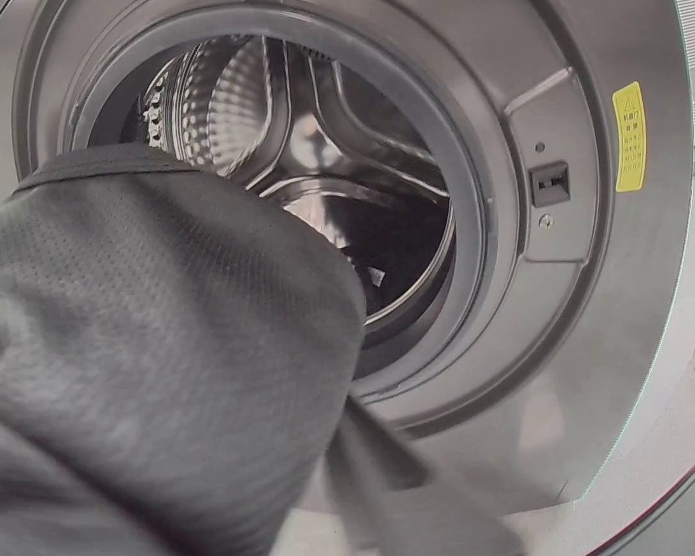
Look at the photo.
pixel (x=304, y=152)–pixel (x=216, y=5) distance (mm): 325
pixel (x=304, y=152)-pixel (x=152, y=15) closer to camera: pixel (x=152, y=15)
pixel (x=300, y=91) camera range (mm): 393
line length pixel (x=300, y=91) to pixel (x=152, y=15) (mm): 288
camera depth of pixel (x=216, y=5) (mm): 122
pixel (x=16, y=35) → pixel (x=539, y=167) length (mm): 367
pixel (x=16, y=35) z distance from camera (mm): 118
